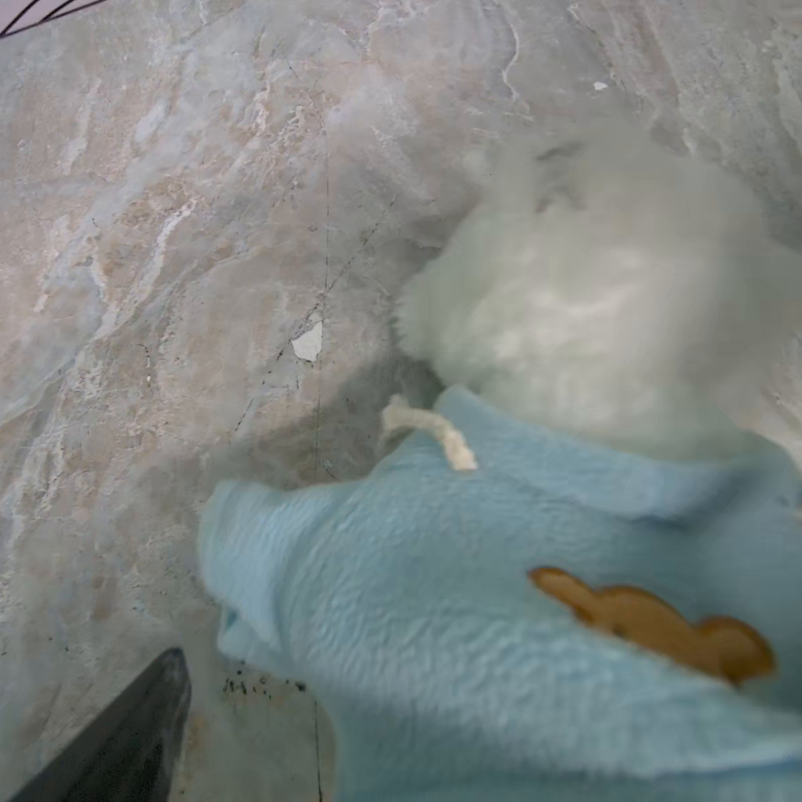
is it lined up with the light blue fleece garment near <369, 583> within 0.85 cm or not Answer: No
